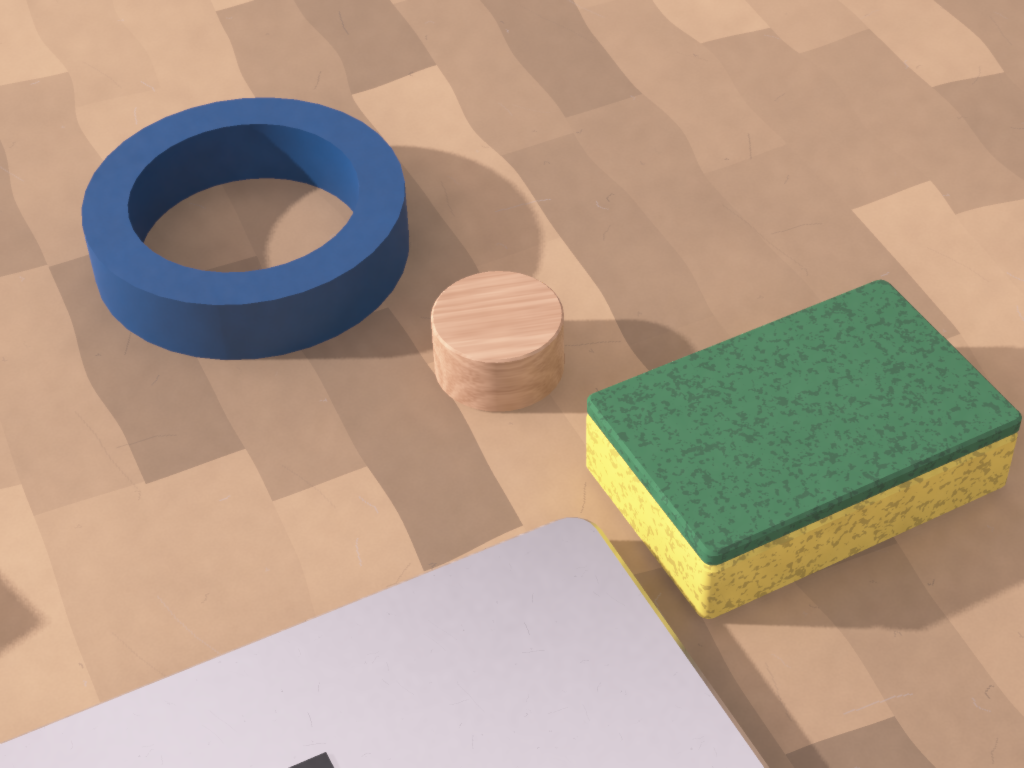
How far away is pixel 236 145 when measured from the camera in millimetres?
649

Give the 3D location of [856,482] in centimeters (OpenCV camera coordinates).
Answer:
(9.4, 2.7, 51.5)

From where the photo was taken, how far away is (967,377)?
1.779ft

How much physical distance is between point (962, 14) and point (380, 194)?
0.254 meters

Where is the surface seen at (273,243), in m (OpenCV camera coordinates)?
(-0.081, -0.048, 0.636)

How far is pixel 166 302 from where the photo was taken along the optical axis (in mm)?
584

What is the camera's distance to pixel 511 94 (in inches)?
27.25

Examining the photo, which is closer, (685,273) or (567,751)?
(567,751)

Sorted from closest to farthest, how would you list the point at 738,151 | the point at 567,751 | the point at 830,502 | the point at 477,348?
the point at 567,751
the point at 830,502
the point at 477,348
the point at 738,151

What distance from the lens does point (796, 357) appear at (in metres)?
0.550

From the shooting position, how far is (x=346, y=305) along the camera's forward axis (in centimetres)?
59.9

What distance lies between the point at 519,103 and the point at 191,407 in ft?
0.602

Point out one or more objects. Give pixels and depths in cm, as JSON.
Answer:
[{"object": "cylinder", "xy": [498, 340], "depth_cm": 56.8}]

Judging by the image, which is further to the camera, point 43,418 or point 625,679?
point 43,418

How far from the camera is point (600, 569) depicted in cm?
51.9

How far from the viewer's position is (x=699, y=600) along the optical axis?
0.515m

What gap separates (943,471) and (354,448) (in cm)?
17.4

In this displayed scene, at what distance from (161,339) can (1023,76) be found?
0.330 metres
